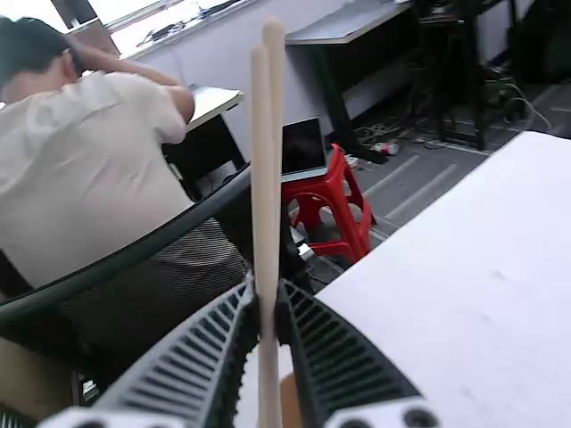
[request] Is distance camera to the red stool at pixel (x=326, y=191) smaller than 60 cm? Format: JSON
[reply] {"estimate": false}
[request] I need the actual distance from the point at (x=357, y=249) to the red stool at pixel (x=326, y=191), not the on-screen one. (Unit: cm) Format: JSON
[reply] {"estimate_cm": 25.5}
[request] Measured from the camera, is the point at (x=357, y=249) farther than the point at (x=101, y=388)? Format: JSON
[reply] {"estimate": true}
